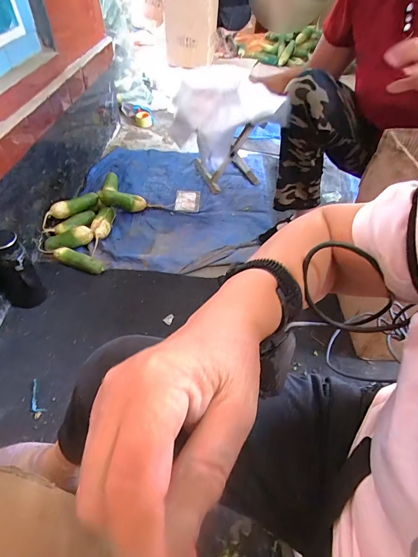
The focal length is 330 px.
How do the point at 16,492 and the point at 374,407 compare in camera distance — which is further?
the point at 374,407

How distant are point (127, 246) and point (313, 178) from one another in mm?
644

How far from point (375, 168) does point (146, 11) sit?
7.468 feet

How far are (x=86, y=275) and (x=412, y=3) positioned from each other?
1.045 meters

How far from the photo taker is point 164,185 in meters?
1.345

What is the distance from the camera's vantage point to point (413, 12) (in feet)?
2.391

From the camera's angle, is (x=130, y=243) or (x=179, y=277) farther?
(x=130, y=243)

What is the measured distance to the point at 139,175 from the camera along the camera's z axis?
1.356 meters

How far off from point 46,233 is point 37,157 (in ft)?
0.775

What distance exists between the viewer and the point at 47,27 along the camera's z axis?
944mm

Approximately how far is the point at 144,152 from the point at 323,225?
1.302 metres

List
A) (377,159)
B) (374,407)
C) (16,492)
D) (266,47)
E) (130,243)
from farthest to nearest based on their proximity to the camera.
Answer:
(266,47), (130,243), (377,159), (374,407), (16,492)

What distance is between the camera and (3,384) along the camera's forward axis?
2.646 ft

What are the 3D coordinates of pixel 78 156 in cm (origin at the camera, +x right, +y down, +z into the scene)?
(-51.8, -48.4, 129.9)

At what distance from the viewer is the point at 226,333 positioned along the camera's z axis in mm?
170

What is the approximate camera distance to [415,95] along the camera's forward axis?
697 mm

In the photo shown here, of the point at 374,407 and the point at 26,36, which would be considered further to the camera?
the point at 26,36

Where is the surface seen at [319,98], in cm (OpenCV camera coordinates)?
(26.1, -42.4, 76.9)

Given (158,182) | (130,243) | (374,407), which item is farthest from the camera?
(158,182)

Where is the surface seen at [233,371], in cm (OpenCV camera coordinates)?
(1.1, 4.3, 15.1)

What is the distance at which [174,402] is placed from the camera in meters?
0.126

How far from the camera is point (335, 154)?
90.6 centimetres

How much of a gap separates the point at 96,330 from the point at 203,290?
0.337m
